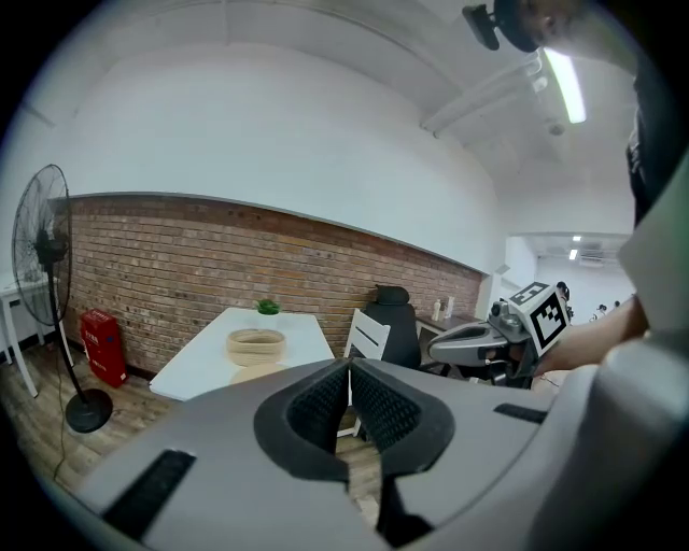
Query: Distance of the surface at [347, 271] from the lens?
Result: 127.9 cm
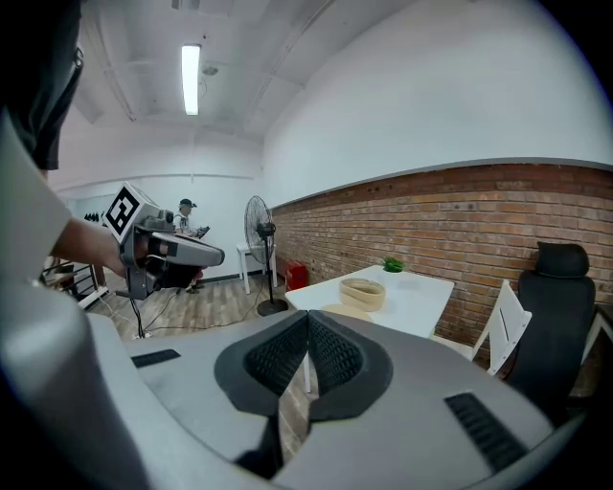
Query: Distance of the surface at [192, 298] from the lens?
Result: 197.4 cm
